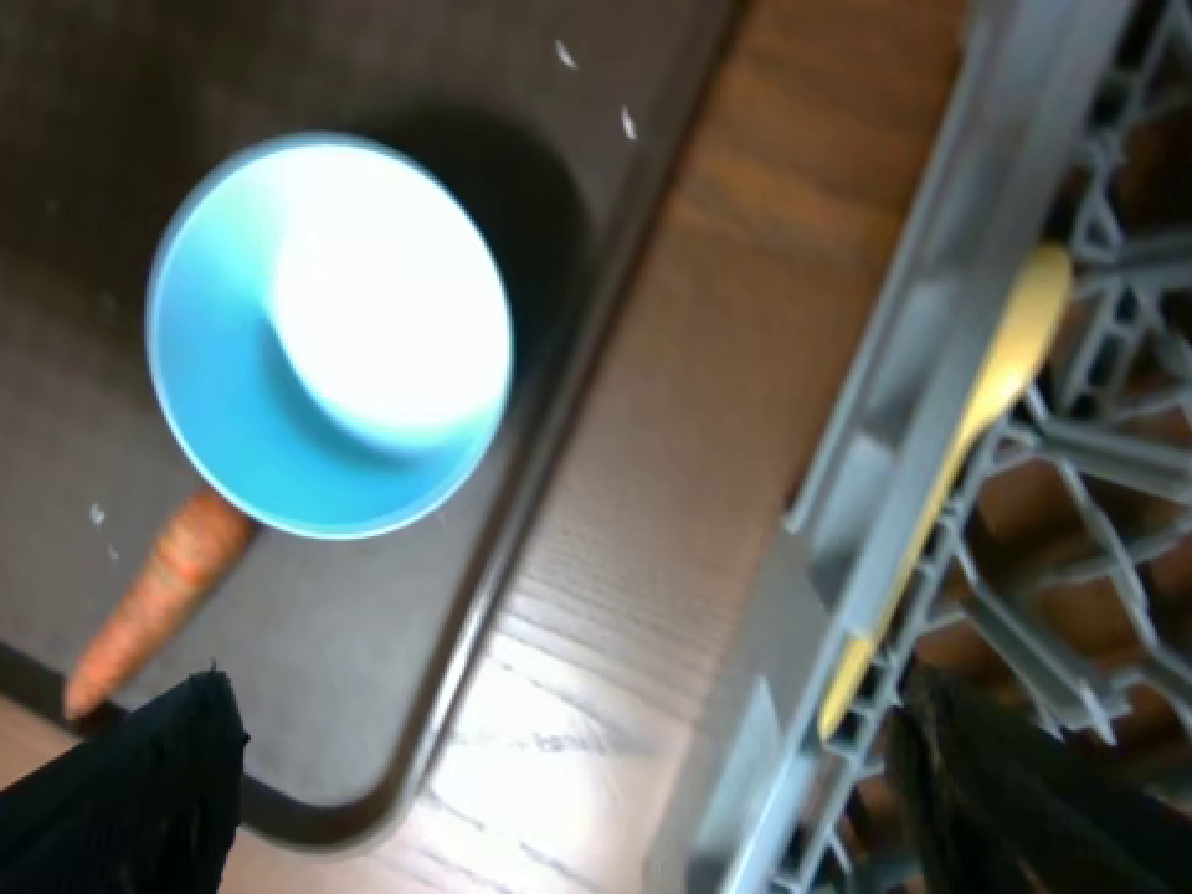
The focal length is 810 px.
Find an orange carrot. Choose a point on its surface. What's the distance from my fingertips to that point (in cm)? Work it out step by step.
Where the fingertips would meet: pixel (552, 739), depth: about 9.5 cm
Orange carrot: pixel (204, 537), depth: about 28.6 cm
Ahead = object depth - fingertip depth = 28.6 - 9.5 = 19.1 cm
Right of the fingertips: about -12.4 cm
Down from the fingertips: about -0.1 cm
Total distance = sqrt(ahead^2 + right^2 + down^2) = sqrt(19.1^2 + (-12.4)^2 + (-0.1)^2) = 22.8 cm
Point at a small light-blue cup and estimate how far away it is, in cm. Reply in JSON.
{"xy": [331, 487], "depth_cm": 28.2}
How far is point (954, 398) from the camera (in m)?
0.16
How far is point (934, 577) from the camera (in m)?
0.24
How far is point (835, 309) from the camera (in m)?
0.26
